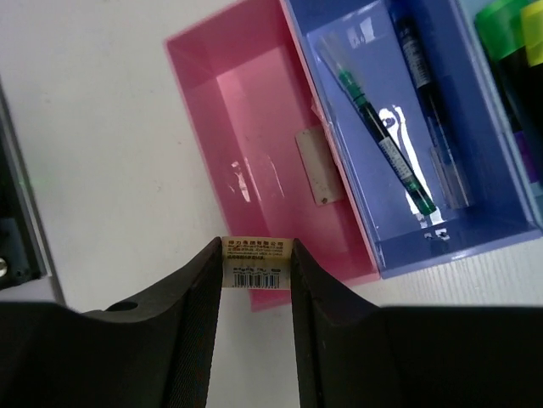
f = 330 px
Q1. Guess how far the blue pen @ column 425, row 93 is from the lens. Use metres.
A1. 0.217 metres or so.

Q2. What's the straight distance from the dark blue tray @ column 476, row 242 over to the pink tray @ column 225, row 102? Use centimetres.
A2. Close to 19.4 centimetres.

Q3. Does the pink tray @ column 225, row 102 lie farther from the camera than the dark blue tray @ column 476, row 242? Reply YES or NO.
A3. YES

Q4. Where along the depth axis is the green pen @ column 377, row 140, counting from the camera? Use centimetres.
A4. That's 22.6 centimetres.

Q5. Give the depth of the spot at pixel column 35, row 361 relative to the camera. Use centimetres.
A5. Estimated at 3.6 centimetres.

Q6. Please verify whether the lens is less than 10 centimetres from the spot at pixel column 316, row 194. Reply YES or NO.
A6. NO

